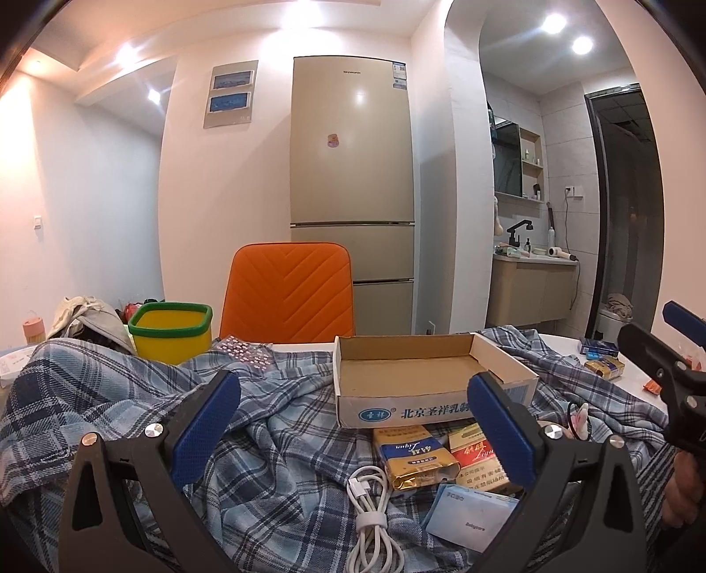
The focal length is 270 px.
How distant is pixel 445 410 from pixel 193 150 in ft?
5.985

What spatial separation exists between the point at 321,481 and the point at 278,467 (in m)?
0.041

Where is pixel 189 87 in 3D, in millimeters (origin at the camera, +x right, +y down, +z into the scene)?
(-1090, -1387, 1169)

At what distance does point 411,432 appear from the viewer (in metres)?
0.241

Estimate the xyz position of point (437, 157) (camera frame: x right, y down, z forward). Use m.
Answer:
(0.480, -0.764, 1.319)

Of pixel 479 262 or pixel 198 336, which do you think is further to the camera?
pixel 479 262

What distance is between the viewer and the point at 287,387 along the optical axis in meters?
0.325

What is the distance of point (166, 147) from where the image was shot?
1.261 metres

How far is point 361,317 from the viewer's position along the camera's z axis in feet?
3.845

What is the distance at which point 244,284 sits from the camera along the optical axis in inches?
27.83

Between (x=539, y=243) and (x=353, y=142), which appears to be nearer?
(x=353, y=142)

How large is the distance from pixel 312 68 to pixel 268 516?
137.5 cm

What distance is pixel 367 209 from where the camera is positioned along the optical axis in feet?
3.507

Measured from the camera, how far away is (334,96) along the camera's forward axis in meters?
0.927

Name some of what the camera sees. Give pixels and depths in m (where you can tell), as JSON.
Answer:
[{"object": "fridge", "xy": [353, 194], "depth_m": 1.046}, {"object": "empty cardboard box", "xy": [422, 374], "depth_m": 0.378}, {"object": "blue plaid shirt", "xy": [133, 424]}, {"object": "orange chair", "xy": [289, 295], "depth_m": 0.698}, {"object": "white cable", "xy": [370, 519]}]

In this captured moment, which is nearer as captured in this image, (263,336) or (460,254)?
(263,336)

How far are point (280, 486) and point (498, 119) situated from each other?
2.239m

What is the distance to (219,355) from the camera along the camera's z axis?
1.192 ft
